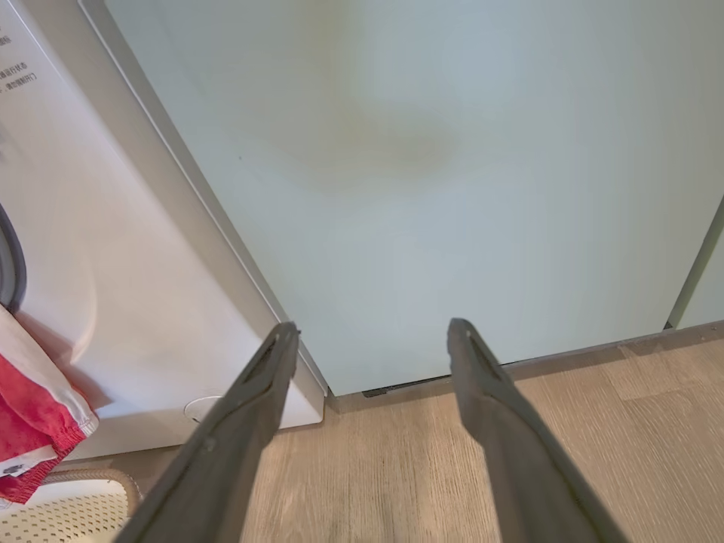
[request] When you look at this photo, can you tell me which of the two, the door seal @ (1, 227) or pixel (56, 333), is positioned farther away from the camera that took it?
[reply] pixel (56, 333)
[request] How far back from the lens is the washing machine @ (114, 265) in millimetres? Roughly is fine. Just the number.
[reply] 305
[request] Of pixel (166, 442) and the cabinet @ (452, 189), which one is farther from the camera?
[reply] pixel (166, 442)
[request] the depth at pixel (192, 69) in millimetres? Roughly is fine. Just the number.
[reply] 215
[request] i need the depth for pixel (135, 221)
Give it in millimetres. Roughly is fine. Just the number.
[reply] 278
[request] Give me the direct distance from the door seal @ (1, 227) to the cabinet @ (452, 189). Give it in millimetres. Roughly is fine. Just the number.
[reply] 370
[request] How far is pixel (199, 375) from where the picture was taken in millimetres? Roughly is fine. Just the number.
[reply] 419
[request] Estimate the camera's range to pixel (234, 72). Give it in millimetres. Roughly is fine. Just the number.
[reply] 217
